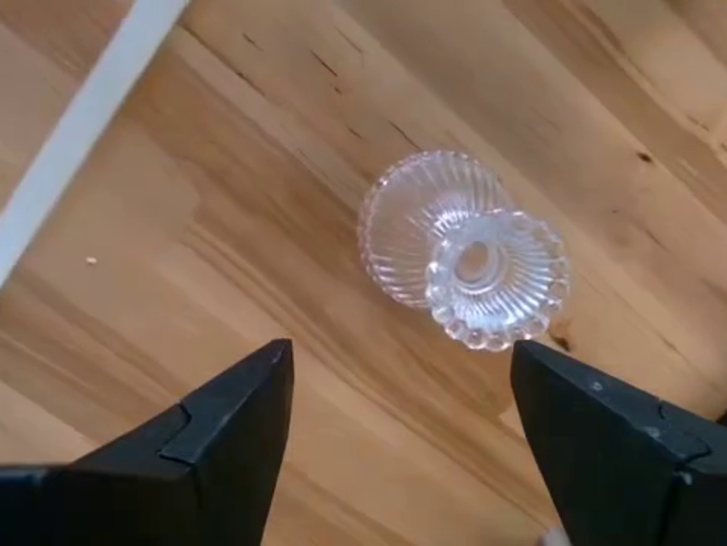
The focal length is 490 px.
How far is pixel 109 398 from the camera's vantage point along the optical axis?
22.7cm

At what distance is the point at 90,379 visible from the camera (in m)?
0.225

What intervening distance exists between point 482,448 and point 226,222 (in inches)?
6.37

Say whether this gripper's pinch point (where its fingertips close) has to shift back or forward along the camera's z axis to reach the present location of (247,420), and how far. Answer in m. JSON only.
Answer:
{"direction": "back", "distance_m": 0.035}

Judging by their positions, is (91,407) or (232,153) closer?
(232,153)

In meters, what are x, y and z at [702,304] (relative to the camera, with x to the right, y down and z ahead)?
(0.158, 0.014, 0.227)

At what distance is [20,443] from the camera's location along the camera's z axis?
0.231 metres

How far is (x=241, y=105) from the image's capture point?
20.0 cm

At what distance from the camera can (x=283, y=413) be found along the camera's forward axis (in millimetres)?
95

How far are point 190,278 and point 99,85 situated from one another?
3.36 inches

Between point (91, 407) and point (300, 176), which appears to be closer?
point (300, 176)

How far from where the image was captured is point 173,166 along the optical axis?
0.670 feet

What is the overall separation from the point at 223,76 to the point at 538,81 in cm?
12.9

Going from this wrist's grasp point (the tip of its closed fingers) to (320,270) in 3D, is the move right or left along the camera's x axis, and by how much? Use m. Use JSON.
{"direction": "left", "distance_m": 0.030}

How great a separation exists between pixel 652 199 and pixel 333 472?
0.637 ft

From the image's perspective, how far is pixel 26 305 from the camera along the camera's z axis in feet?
0.708

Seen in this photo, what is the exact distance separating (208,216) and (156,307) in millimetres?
48

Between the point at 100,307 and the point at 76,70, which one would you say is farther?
the point at 100,307

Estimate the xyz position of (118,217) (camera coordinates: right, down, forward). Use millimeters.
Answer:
(-104, -24, 208)

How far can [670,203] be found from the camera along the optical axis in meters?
0.215

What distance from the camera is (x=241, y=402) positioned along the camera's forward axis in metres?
0.073

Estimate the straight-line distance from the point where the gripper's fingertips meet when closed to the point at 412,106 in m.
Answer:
0.128

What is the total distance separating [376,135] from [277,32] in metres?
0.056

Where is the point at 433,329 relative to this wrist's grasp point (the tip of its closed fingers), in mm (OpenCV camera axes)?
(22, 7, 116)

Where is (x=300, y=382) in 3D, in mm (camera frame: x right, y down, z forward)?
(-29, 51, 228)
